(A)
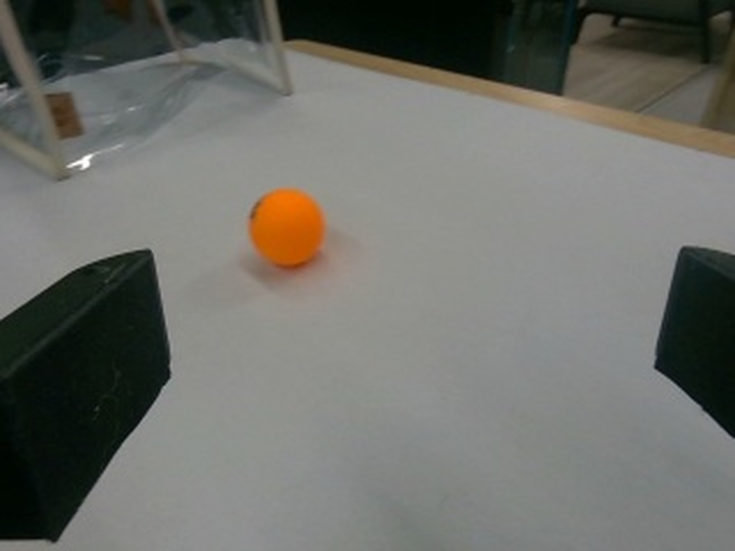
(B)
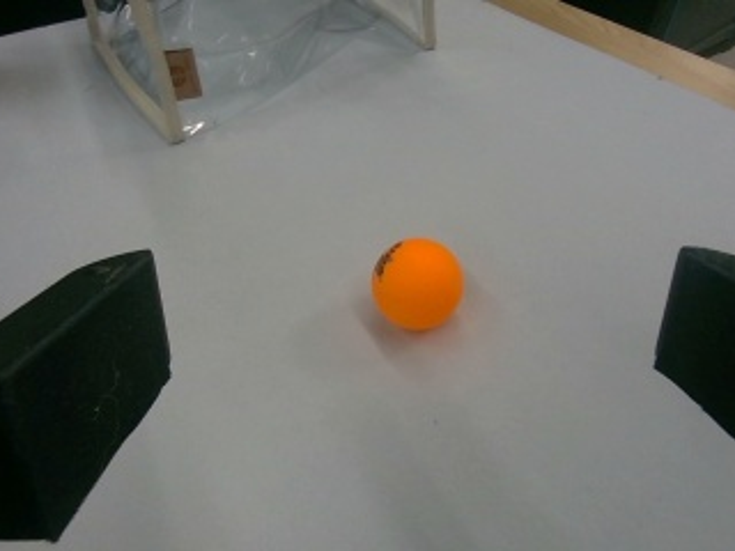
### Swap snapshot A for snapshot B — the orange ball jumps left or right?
right

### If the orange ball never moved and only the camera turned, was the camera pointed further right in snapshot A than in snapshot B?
yes

